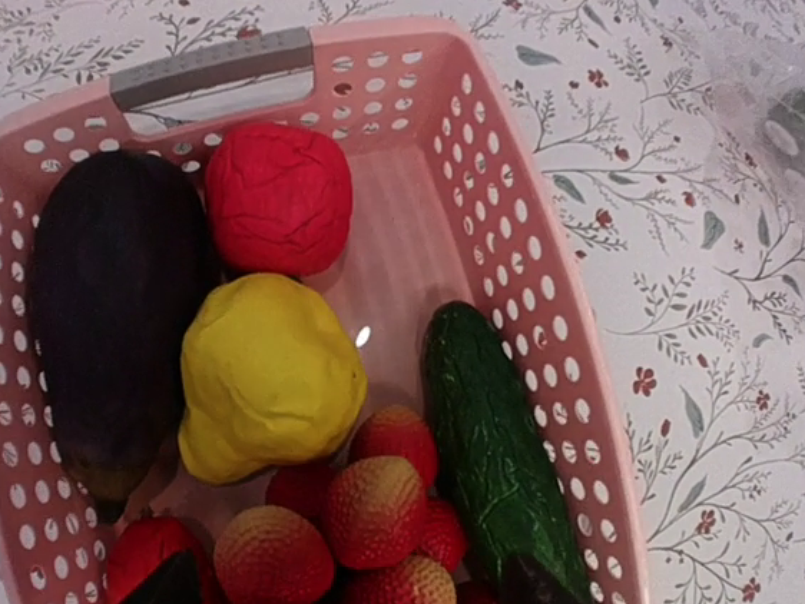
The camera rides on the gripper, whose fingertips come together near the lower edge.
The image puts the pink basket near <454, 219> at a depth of 22.5 centimetres.
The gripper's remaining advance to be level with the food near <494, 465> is 7.0 centimetres.
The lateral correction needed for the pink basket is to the right.
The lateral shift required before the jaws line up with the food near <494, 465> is 5.3 centimetres right.
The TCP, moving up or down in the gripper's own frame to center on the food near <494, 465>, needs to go 3.1 centimetres down.
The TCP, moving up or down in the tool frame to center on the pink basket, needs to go 3.8 centimetres up.
